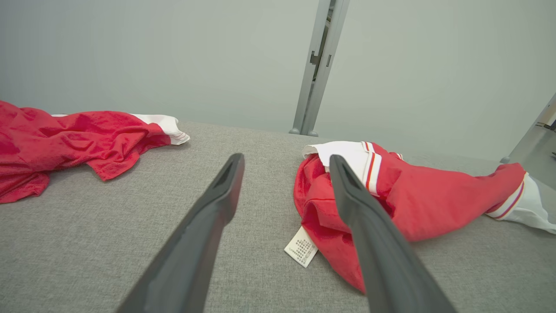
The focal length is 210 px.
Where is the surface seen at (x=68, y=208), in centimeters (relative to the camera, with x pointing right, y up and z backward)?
(-21.2, -6.0, -20.3)

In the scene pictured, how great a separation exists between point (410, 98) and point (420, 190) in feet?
2.17

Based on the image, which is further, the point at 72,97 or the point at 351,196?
the point at 72,97

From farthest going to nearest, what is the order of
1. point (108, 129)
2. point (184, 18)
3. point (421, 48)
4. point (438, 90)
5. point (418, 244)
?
point (438, 90), point (421, 48), point (184, 18), point (108, 129), point (418, 244)

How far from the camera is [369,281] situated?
0.06 metres

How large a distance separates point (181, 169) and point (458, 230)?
1.198 ft

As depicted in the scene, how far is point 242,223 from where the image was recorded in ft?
0.72

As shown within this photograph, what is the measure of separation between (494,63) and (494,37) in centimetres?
9.2

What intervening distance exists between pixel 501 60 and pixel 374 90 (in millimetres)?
462

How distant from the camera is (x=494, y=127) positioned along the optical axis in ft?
2.73

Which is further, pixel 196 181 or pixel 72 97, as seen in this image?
pixel 72 97

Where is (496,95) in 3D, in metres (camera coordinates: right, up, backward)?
(0.821, 0.205, -0.757)

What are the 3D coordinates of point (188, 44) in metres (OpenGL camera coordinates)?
(-0.261, 0.307, -0.609)

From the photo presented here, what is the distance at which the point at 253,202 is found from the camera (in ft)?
0.81

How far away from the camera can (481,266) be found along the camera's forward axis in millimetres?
220

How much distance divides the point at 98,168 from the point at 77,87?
632 mm

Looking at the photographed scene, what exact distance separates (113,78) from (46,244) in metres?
0.64

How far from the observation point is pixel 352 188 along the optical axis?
82 mm

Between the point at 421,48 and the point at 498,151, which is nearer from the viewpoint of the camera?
the point at 421,48

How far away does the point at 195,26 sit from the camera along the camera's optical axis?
586 millimetres

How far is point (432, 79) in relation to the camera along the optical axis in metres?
0.71

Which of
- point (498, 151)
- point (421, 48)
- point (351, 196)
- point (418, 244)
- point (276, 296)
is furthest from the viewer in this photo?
point (498, 151)

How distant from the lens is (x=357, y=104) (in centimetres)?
73.6
